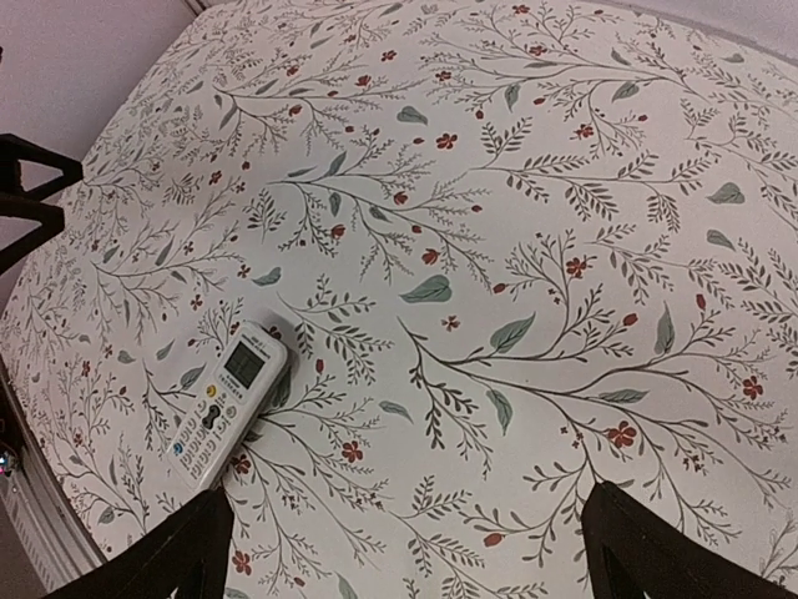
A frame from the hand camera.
- jaw alignment to the floral cloth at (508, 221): 0.07 metres to the right, 0.02 metres up.
- the remote control distance from fingertips: 0.21 metres.
- the floral cloth distance from viewpoint: 0.28 metres.
